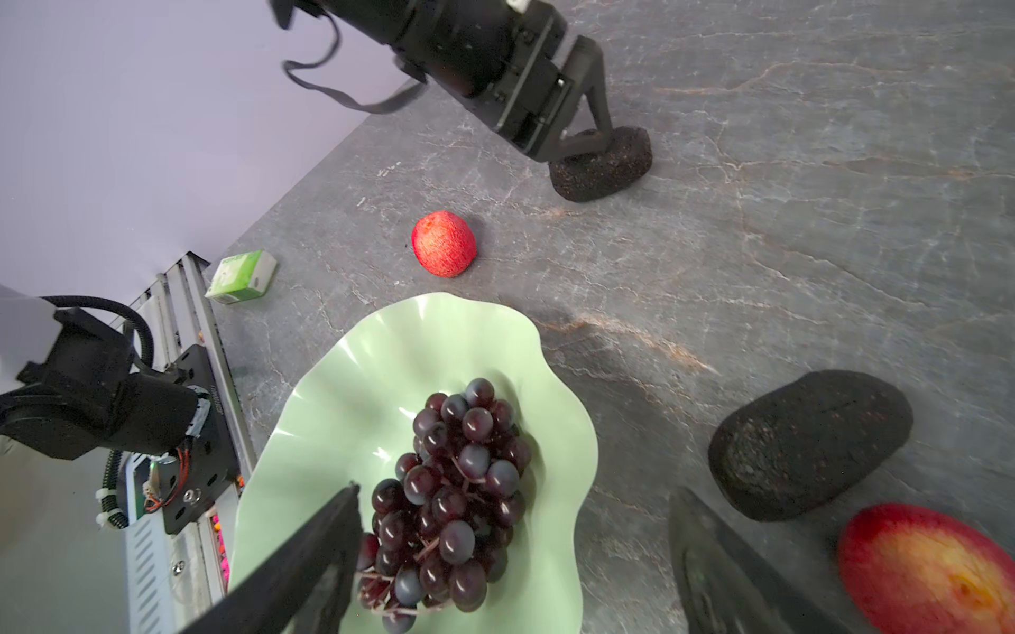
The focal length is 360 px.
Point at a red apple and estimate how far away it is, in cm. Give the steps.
Location: (442, 234)
Edges: (425, 217), (462, 271)
Apparent size = √((462 - 425)² + (271 - 217)²) = 65 px
Physical size ≈ 5.6 cm
Distance from the camera = focal length · physical size / apparent size = 360 · 5.6 / 65 = 31.0 cm
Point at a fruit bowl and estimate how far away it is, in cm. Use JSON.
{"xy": [435, 339], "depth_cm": 26.3}
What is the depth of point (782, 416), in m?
0.165
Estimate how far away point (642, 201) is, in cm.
30.9
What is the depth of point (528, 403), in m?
0.215
